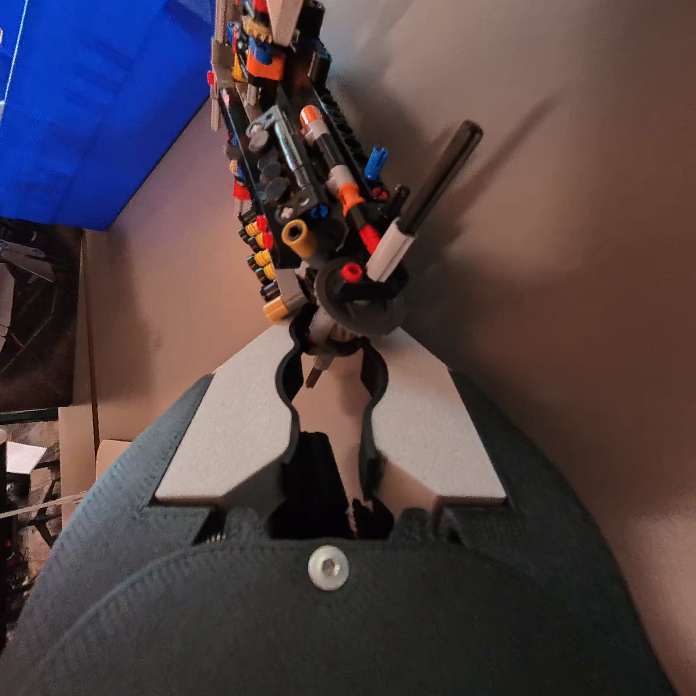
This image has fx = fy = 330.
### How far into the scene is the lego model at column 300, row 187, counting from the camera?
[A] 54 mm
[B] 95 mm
B

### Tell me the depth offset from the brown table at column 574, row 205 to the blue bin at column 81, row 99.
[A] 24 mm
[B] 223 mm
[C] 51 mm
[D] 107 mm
D

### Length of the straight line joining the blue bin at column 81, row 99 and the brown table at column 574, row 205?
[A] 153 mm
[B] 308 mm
B

